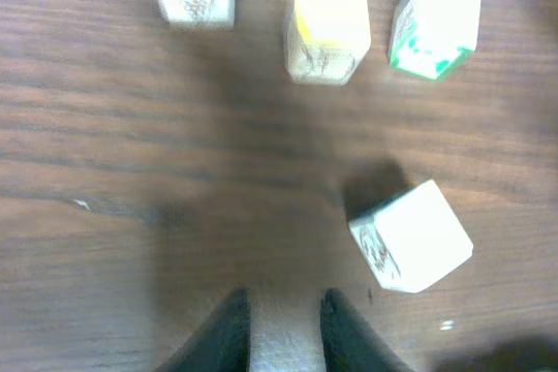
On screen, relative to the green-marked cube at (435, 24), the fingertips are lower.
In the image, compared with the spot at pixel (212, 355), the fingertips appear higher.
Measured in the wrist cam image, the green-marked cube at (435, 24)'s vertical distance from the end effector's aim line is 0.072 m up.
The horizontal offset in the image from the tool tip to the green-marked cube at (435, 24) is 0.070 m right.
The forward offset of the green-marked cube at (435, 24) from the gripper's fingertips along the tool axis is 0.100 m.
